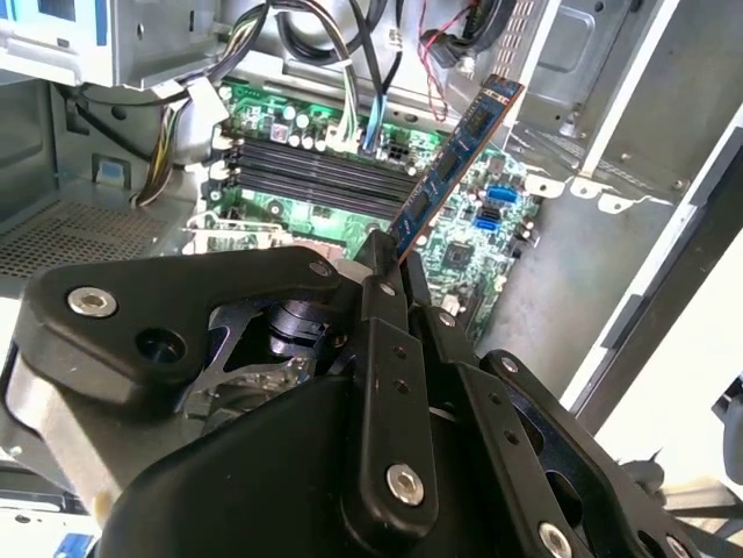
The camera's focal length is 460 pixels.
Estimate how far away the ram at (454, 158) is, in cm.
13.7
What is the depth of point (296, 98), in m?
0.311
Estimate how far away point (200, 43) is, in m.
0.257
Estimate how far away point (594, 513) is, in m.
0.086
